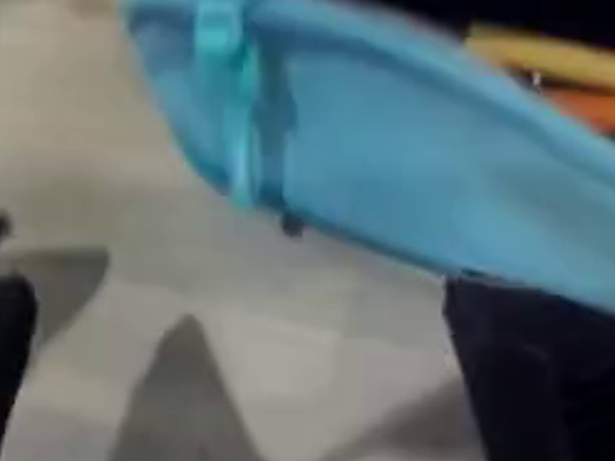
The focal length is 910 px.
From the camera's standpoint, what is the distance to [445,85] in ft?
0.680

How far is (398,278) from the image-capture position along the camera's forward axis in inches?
11.18

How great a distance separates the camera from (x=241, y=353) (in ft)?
0.949

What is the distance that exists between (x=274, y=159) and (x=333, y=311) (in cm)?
5.8

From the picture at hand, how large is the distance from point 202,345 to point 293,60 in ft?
0.358

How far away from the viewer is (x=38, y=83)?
326 millimetres

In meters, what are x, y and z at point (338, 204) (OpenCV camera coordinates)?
(0.008, -0.007, 0.254)

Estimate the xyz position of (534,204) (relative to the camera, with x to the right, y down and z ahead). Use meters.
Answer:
(0.053, -0.006, 0.218)

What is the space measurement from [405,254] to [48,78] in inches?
6.03

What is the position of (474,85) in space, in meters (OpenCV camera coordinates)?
(0.036, -0.032, 0.202)

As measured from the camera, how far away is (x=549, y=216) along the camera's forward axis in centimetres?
21.8

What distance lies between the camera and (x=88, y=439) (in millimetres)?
294

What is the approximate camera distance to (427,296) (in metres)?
0.281

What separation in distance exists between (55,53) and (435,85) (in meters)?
0.172

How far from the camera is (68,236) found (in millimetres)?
311

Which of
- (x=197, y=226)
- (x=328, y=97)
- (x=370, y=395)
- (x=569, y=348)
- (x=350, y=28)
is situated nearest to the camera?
(x=569, y=348)

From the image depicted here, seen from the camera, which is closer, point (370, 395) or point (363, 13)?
point (363, 13)

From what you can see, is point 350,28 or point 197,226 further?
point 197,226

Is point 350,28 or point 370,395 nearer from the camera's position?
point 350,28

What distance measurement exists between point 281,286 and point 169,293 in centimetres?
3.8

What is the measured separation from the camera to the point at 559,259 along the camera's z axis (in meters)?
0.228

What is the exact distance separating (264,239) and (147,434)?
74mm

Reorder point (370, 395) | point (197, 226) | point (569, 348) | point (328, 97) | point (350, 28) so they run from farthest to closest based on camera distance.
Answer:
point (197, 226) → point (370, 395) → point (328, 97) → point (350, 28) → point (569, 348)
